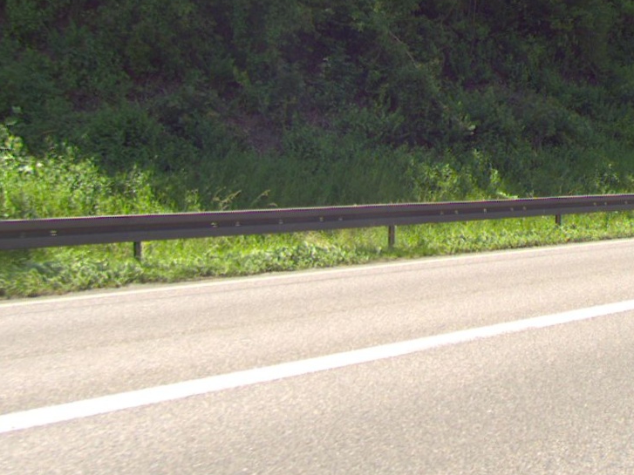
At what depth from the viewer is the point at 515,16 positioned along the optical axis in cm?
2914

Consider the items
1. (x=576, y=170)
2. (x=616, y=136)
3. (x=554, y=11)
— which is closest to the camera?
(x=576, y=170)

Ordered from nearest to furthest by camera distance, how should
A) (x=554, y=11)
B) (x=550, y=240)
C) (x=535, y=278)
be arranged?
1. (x=535, y=278)
2. (x=550, y=240)
3. (x=554, y=11)

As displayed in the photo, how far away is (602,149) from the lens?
73.4 feet

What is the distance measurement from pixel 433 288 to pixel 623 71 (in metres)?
21.8

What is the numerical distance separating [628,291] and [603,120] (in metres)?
18.1

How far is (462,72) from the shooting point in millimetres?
24784

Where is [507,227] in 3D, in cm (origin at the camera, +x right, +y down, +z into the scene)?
(331, -18, 1472)

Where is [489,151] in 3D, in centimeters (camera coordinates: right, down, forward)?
(406, -193, 1981)

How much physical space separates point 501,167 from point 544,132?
7.91 ft

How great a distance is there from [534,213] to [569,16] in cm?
1589

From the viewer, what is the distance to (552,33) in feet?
97.6

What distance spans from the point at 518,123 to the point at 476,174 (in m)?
3.46

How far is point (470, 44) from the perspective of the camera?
27.4 meters

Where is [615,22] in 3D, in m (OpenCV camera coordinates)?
(12.06, -8.29, 33.45)

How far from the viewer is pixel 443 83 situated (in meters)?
23.8

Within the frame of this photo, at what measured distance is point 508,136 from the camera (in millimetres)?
20838

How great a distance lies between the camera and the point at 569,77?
93.8 feet

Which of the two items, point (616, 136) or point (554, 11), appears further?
point (554, 11)

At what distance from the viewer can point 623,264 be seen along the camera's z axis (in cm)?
1137

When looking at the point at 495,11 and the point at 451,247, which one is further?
the point at 495,11

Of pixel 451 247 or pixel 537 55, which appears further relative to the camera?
pixel 537 55

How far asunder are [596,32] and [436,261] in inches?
765
